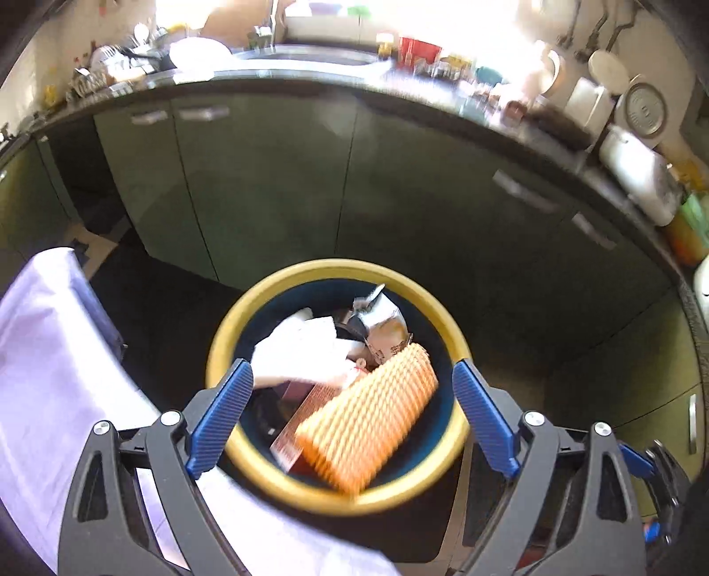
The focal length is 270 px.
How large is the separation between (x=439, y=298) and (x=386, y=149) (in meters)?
0.386

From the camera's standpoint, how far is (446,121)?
322 millimetres

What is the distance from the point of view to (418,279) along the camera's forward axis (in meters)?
0.613

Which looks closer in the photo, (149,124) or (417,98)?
(417,98)

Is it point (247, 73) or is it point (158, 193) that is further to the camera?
point (158, 193)

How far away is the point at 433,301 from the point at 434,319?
0.018m

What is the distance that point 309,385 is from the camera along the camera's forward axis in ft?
0.749

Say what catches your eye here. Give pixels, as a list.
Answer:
- rice cooker (638,177)

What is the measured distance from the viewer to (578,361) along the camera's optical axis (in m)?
0.716

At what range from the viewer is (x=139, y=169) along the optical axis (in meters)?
0.527

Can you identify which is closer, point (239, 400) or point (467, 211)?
point (239, 400)

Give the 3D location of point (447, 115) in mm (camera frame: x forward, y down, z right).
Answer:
(313, -250, 135)

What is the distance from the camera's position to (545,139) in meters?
0.385

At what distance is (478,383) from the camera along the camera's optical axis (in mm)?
91

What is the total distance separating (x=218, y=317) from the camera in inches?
33.62

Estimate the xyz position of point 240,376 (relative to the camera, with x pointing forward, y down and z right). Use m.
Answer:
(0.101, 0.035, -0.045)

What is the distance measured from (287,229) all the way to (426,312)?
0.426 m

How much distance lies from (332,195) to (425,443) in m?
0.432
